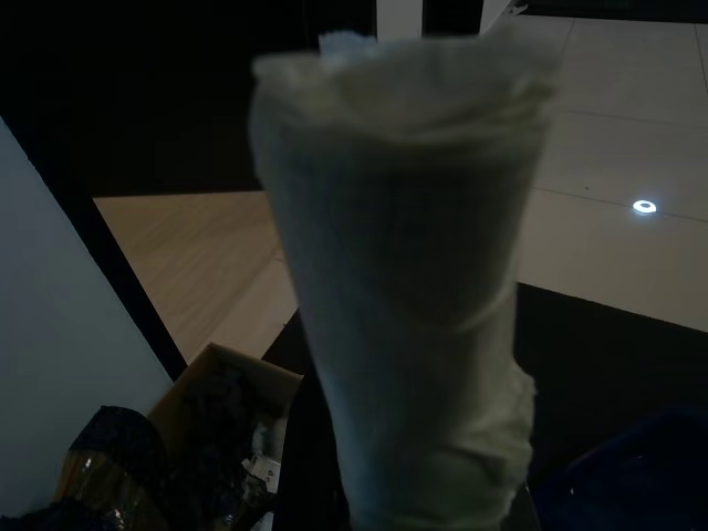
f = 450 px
<question>What's the depth to pixel [368, 165]?
1) 4.7in 2) 7.2in</question>
<answer>1)</answer>
<question>I'd like the distance from the camera to pixel [201, 503].
1) 7.3in 2) 10.8in 3) 16.1in 4) 24.0in</question>
<answer>4)</answer>
<question>camera to pixel [259, 512] distance pls
1) 52.0in 2) 26.9in</question>
<answer>2)</answer>
<question>Kindly provide the distance between pixel [368, 165] and pixel [111, 430].
1) 24.9in 2) 12.3in 3) 50.6in 4) 6.0in</question>
<answer>1)</answer>
